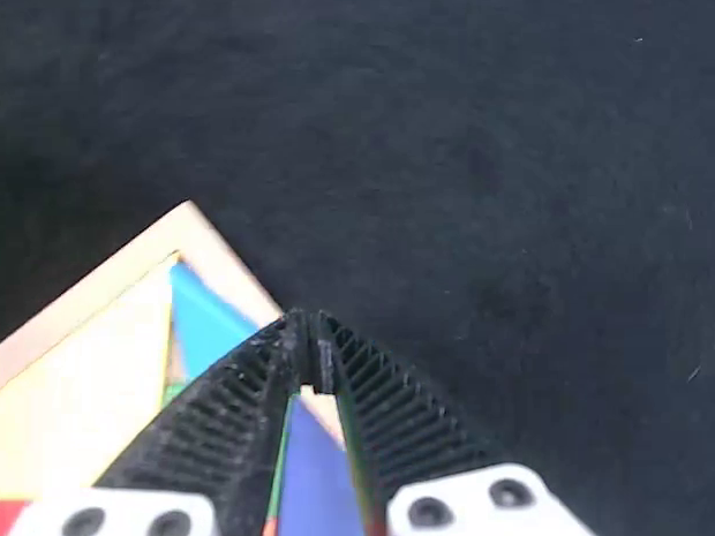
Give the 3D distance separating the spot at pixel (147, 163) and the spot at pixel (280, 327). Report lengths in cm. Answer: Best guess: 7.1 centimetres.
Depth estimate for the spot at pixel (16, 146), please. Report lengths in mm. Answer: Depth: 147 millimetres.
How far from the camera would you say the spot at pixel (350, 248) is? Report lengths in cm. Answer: I'd estimate 16.7 centimetres.
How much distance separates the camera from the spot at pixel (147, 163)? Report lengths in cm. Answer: It's 15.4 centimetres away.
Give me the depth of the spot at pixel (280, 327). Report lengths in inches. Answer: The camera is 4.8 inches from the spot at pixel (280, 327).
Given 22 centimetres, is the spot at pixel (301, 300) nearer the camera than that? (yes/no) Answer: yes
